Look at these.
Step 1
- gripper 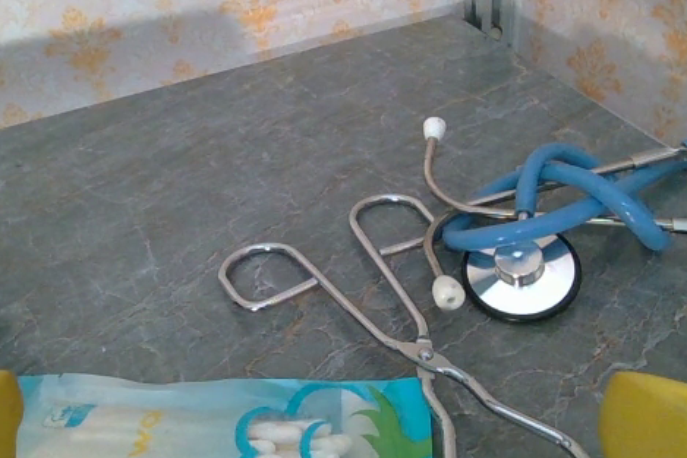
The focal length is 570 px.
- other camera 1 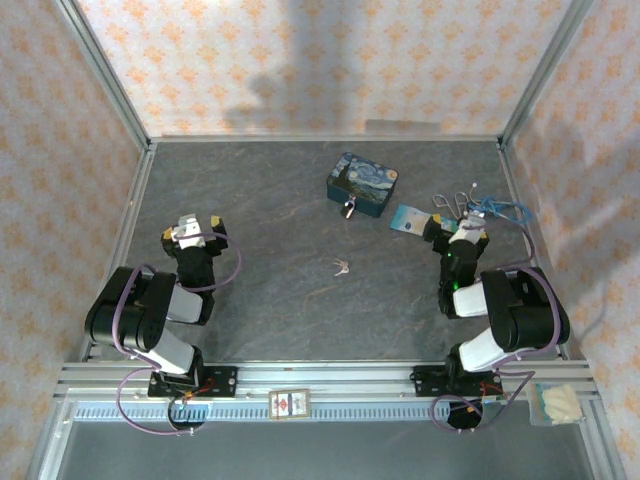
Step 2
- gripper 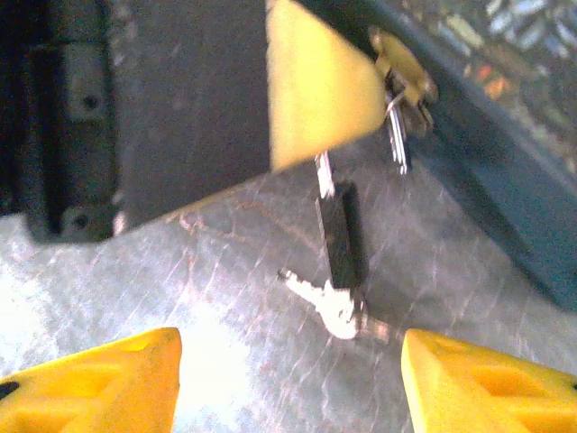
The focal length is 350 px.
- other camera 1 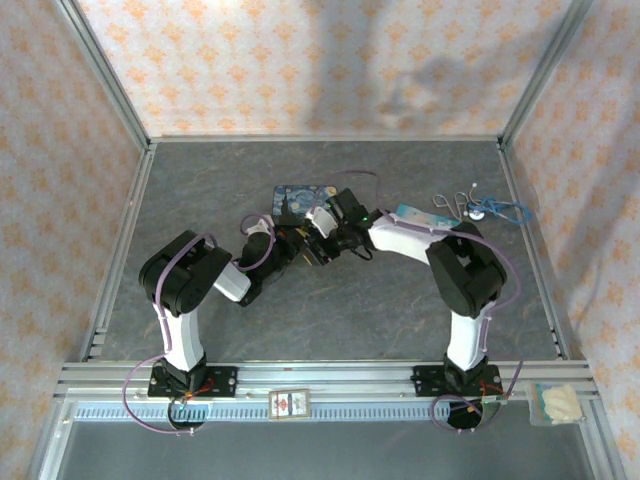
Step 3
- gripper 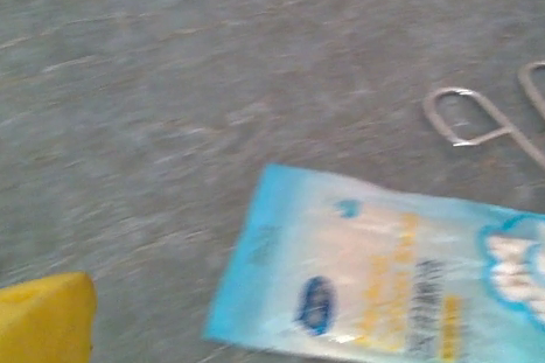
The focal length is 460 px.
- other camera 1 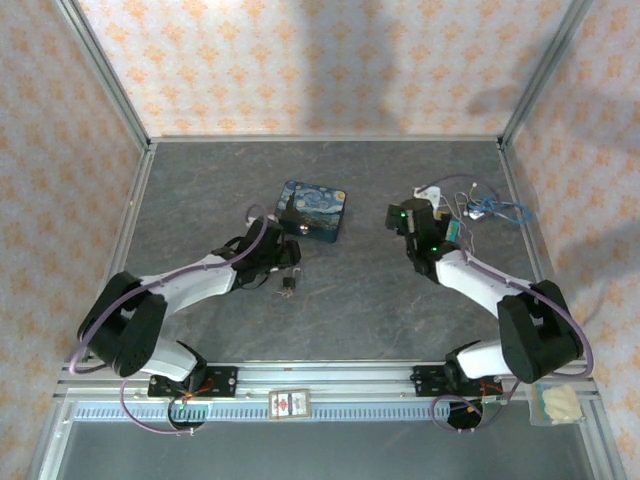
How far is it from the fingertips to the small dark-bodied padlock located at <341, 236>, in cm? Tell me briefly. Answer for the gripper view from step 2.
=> My estimate: 3.3 centimeters.
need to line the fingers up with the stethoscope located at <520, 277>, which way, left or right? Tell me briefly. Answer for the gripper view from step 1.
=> I'd say right.
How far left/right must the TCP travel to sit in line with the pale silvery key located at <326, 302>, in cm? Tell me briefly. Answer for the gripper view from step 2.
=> Something like 1.3 centimeters to the right.
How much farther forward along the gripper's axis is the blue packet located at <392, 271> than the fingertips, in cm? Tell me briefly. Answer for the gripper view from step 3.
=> I'd say 9.0 centimeters.
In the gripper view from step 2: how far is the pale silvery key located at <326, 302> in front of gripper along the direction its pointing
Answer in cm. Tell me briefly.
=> 4.0 centimeters along the approach axis.
